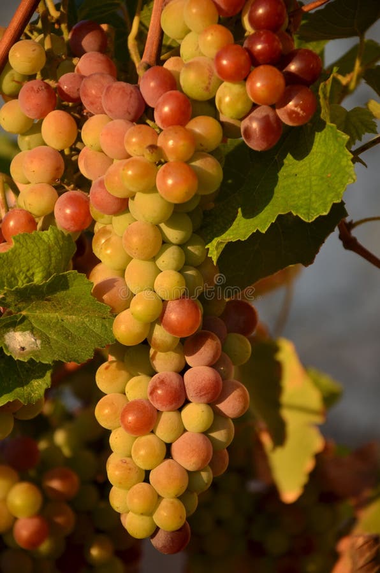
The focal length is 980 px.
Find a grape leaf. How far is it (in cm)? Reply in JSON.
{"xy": [296, 426], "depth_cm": 46.5}
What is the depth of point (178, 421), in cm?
29.1
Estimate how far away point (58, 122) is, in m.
0.30
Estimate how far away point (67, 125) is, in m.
0.30
